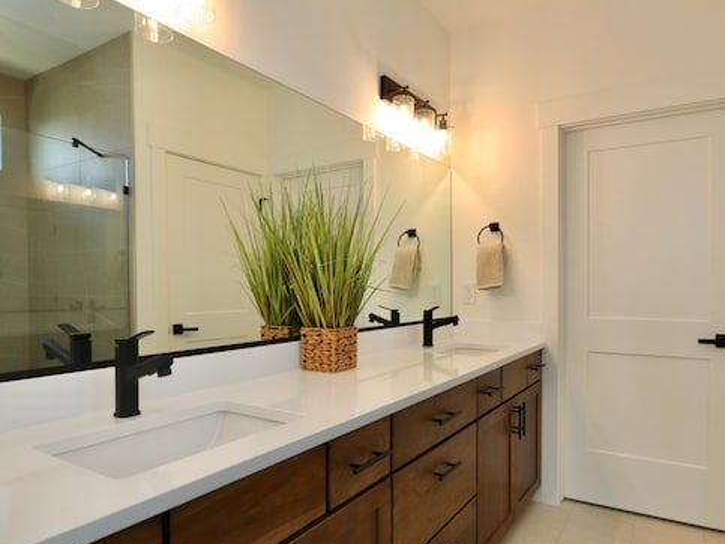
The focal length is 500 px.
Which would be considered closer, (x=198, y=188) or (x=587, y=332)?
(x=198, y=188)

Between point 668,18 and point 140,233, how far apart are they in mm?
2462

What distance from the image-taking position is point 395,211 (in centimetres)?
246

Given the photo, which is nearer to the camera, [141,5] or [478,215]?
[141,5]

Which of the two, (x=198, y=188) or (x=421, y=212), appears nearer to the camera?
(x=198, y=188)

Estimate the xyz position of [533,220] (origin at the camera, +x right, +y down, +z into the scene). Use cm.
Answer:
(91, -28, 258)

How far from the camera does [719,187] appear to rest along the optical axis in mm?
2165

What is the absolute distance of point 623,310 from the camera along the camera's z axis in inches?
94.9

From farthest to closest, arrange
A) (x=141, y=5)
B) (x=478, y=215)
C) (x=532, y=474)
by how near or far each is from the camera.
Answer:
(x=478, y=215)
(x=532, y=474)
(x=141, y=5)

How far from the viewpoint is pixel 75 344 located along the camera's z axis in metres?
1.20

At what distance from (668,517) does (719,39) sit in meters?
2.24

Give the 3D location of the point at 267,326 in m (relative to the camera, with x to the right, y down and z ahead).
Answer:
(-0.32, 0.19, 1.72)

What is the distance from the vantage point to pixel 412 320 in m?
2.49

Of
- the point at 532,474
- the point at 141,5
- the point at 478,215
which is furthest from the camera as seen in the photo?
the point at 478,215

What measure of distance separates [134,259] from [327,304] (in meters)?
0.61

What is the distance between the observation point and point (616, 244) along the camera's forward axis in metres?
2.43

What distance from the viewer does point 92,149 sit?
1.26m

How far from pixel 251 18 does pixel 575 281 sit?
1927 mm

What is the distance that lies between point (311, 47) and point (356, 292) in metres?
0.95

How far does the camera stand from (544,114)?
2552 mm

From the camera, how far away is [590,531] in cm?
221

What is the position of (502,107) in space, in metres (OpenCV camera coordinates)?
(0.77, -0.91, 2.71)

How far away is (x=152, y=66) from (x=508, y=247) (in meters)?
1.89
